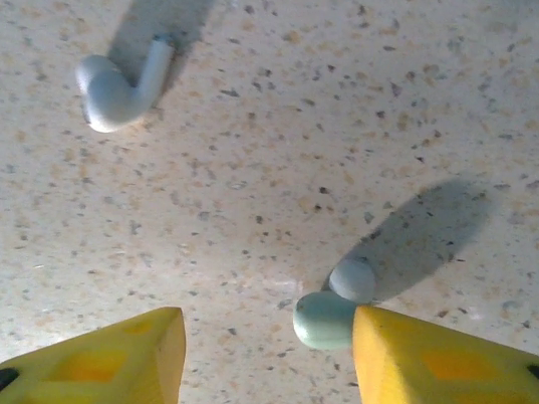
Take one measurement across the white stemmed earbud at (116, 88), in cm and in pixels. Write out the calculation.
Actual span ~ 2.4 cm
Opposite edges: (83, 98), (166, 74)
Span in pixels = sqrt((166 - 83)**2 + (98 - 74)**2) = 86 px
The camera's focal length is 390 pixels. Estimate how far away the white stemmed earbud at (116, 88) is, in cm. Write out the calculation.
Distance from the camera = focal length * actual span / span in pixels = 390 * 2.4 / 86 = 10.9 cm
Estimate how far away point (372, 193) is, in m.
0.107
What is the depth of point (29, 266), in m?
0.146
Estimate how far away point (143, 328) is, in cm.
7.9
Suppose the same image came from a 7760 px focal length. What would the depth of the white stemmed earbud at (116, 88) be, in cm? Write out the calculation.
Distance from the camera = focal length * actual span / span in pixels = 7760 * 2.4 / 86 = 216.6 cm
